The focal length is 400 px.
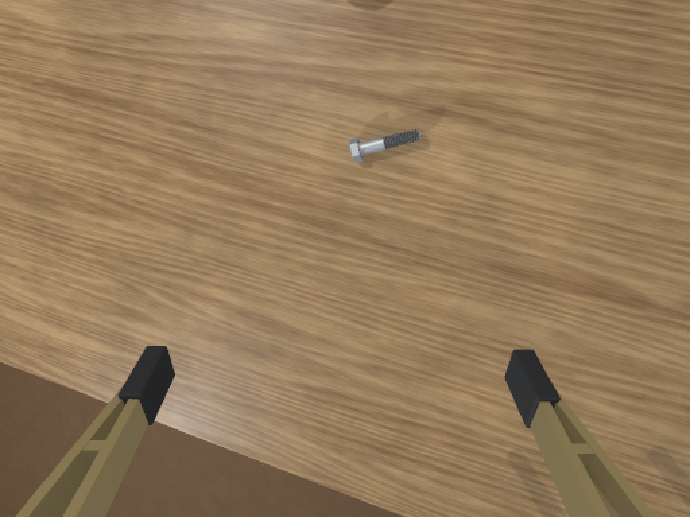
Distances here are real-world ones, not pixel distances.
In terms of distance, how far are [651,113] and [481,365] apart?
21.6 centimetres

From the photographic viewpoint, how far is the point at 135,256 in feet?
1.27

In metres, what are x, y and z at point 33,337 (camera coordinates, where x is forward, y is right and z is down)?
(0.438, -0.339, 0.086)

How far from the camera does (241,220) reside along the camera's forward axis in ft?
1.16

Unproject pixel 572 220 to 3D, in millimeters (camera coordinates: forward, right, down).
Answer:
(293, 165, -28)

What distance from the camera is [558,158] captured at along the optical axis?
0.942 ft

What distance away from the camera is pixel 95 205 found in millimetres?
384

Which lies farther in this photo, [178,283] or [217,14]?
[178,283]

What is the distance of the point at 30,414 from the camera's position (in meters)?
1.53

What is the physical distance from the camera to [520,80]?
28.2 centimetres

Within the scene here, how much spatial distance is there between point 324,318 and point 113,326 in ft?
0.73

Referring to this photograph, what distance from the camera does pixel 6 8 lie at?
14.27 inches

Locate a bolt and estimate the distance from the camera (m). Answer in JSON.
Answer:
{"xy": [382, 143], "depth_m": 0.300}

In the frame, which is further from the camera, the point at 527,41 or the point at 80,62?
the point at 80,62

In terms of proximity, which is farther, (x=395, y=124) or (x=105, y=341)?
(x=105, y=341)

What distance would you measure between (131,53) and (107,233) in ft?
0.54

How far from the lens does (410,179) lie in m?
0.31

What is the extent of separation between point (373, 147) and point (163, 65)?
7.69 inches
